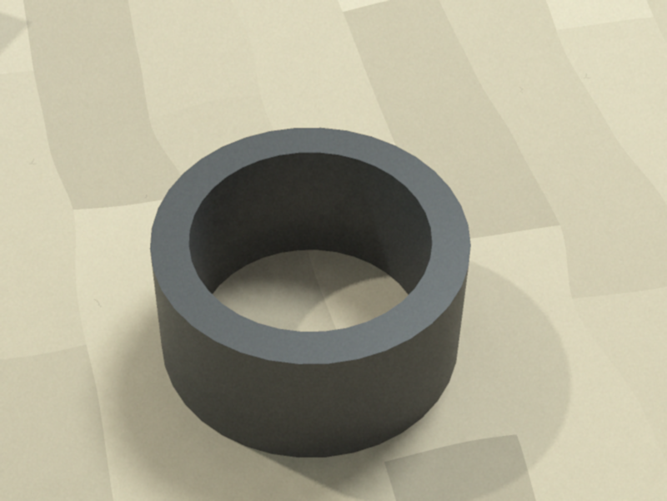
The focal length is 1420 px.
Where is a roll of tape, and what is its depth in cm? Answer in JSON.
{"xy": [309, 212], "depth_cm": 49.1}
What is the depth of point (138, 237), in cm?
50.9
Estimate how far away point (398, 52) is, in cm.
57.9
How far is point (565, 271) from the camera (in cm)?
50.1
